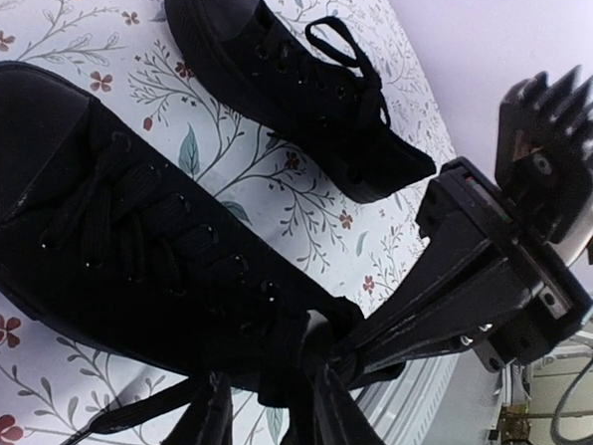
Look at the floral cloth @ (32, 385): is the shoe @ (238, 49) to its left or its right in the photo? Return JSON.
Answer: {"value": "right"}
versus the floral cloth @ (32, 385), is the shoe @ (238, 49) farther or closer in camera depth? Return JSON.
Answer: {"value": "farther"}
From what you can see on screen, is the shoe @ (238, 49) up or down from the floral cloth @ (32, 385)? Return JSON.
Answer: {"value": "up"}
